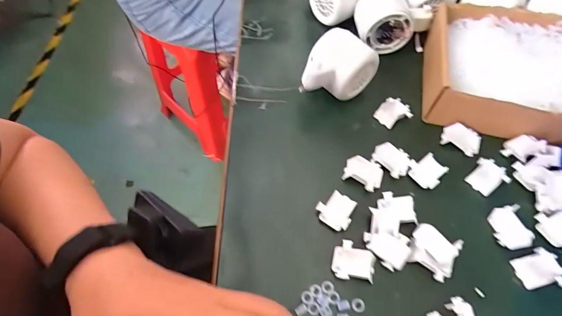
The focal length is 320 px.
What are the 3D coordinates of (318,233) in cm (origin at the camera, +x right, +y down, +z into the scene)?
(3.2, 6.5, 28.0)

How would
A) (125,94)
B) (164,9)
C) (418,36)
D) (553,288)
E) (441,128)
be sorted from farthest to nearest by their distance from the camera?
(125,94) → (164,9) → (418,36) → (441,128) → (553,288)

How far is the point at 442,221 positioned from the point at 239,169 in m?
0.19

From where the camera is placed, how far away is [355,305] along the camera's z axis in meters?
0.25

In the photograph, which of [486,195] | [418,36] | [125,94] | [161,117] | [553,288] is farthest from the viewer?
[125,94]

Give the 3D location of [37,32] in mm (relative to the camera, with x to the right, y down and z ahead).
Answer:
(-1105, -573, 1466)

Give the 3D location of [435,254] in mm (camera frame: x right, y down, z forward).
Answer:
(124, 78, 260)

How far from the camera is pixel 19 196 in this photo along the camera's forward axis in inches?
10.46

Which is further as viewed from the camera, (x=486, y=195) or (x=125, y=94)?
(x=125, y=94)

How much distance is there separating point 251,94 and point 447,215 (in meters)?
0.23

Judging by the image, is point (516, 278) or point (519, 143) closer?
point (516, 278)

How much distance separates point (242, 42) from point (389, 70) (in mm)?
189

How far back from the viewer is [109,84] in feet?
4.90

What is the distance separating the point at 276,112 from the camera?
344 mm

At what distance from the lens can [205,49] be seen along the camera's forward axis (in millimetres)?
776

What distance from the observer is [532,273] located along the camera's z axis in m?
0.25

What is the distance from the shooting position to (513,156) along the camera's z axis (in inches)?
12.33

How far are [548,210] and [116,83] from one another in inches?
63.64

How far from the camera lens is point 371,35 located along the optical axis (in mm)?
368

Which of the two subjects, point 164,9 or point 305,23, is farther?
point 164,9

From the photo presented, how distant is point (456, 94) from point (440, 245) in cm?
13.8

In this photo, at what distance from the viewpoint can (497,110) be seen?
29.9cm
